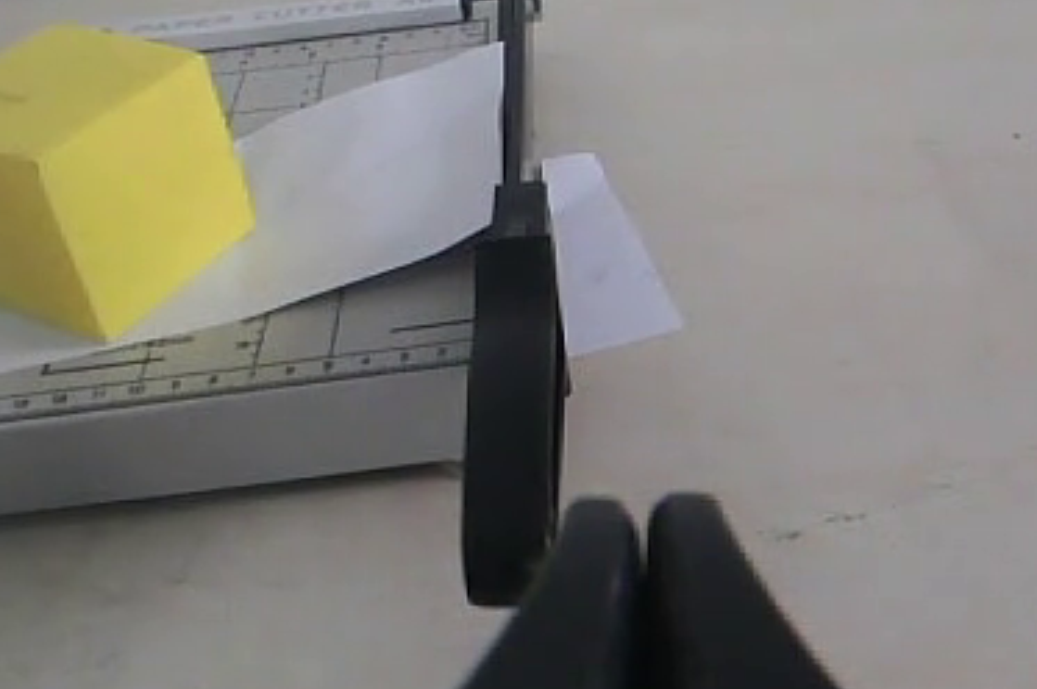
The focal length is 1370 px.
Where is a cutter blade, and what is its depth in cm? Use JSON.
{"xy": [512, 373], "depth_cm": 30.3}
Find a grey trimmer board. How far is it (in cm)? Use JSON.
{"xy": [132, 426], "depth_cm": 36.2}
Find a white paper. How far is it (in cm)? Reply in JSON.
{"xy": [365, 176], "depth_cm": 43.7}
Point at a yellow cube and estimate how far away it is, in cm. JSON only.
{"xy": [76, 176], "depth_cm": 36.1}
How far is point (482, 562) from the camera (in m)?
0.261
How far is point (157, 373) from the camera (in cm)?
37.1
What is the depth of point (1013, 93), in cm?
51.8
